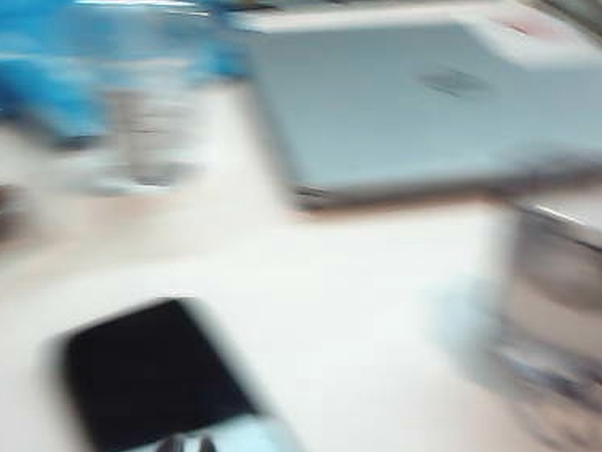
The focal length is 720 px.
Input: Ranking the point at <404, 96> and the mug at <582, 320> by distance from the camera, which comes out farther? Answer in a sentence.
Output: Of the point at <404, 96> and the mug at <582, 320>, the one farther from the camera is the point at <404, 96>.
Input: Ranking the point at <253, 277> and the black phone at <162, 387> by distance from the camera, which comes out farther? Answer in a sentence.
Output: Of the point at <253, 277> and the black phone at <162, 387>, the one farther from the camera is the point at <253, 277>.
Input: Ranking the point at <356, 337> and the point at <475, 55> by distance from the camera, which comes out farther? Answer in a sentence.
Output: Of the point at <356, 337> and the point at <475, 55>, the one farther from the camera is the point at <475, 55>.
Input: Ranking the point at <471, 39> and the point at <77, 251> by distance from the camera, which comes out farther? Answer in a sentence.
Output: Of the point at <471, 39> and the point at <77, 251>, the one farther from the camera is the point at <471, 39>.
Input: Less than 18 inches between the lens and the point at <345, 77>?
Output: No
